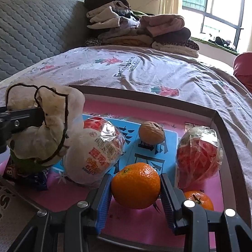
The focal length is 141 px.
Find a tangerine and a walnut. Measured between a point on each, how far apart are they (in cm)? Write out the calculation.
Tangerine: pixel (136, 188), depth ≈ 9.6 cm
Walnut: pixel (152, 133), depth ≈ 17.2 cm
Difference across the image ≈ 4.7 cm
Depth difference = 17.2 - 9.6 = 7.6 cm
Total distance = √(difference across the image² + depth difference²) = √(4.7² + 7.6²) = 8.9 cm
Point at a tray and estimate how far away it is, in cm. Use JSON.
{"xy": [229, 141], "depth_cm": 16.5}
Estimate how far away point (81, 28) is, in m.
0.861
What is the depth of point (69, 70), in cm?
39.2
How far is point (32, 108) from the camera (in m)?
0.100
